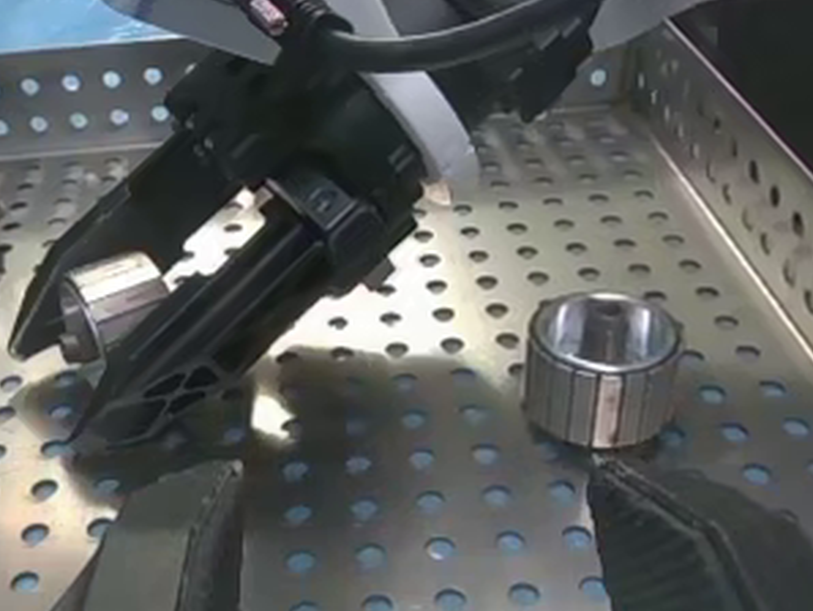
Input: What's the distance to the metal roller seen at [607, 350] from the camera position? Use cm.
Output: ~25 centimetres
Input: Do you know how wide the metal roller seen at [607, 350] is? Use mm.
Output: ~32 millimetres
